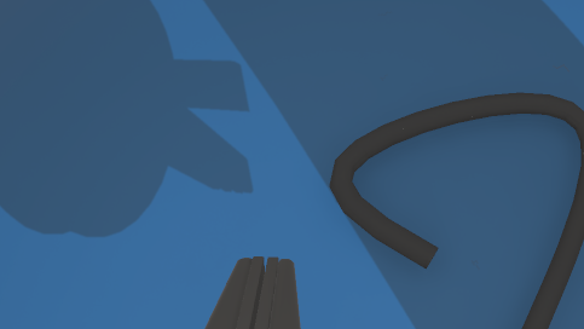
What's the distance to the point at (x=102, y=68) from the camera position?
[A] 10.2 in
[B] 6.1 in
[B]
how far forward must the claw go to be level with the point at (x=366, y=248)
0.9 in
Sideways, where's the point at (x=366, y=248) compared to the fingertips?
[A] 0.9 in to the right
[B] 0.9 in to the left
[A]
In this picture, the point at (x=102, y=68) is left of the gripper or right?
[A] right
[B] left
[B]
